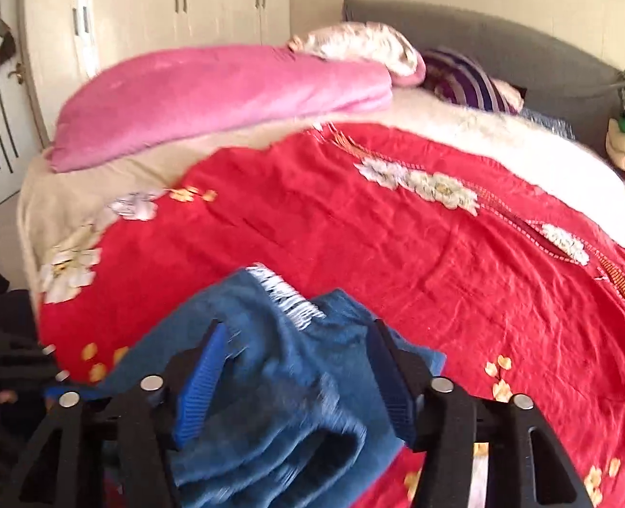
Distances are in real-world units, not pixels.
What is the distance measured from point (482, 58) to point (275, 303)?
6.722 feet

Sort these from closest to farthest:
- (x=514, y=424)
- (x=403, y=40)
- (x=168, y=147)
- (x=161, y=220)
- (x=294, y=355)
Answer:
(x=514, y=424) < (x=294, y=355) < (x=161, y=220) < (x=168, y=147) < (x=403, y=40)

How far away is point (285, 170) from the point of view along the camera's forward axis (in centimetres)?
40.2

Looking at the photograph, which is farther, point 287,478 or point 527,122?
point 527,122

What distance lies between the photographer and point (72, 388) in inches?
5.32

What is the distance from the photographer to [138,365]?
0.172m

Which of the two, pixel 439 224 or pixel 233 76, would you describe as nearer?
pixel 439 224

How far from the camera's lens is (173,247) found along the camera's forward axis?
1.014 feet

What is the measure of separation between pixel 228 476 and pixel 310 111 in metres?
0.810

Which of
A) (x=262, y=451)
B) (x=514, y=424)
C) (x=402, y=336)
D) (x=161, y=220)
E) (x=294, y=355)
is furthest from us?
(x=161, y=220)

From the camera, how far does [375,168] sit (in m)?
0.464

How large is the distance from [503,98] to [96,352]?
174.7cm

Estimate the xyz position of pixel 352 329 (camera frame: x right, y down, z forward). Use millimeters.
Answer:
(29, 54, 206)

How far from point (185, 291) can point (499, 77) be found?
202.9 centimetres

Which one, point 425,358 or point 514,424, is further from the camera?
point 425,358

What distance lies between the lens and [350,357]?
0.627ft

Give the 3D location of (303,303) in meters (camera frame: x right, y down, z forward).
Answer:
(-0.007, 0.037, 0.217)

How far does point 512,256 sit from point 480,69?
1411 millimetres

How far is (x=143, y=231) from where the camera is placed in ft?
1.054

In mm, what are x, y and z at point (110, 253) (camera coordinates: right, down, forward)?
(-237, -1, 291)

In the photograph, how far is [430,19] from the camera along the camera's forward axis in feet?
4.679

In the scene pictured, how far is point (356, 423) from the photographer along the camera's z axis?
0.137 metres

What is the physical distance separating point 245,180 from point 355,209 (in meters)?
0.160
